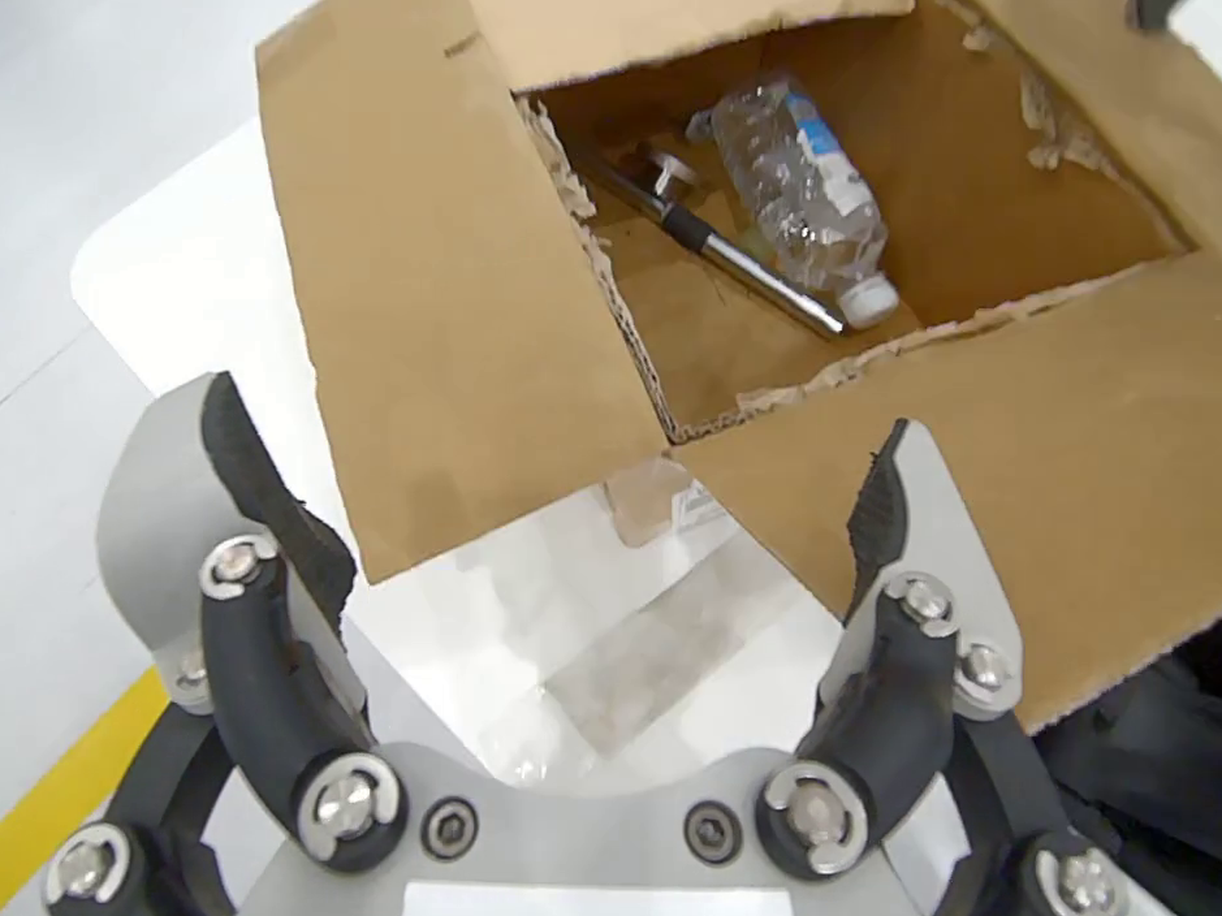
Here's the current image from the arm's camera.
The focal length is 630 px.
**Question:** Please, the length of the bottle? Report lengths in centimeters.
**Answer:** 18.1

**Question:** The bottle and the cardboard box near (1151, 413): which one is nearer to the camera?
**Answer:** cardboard box

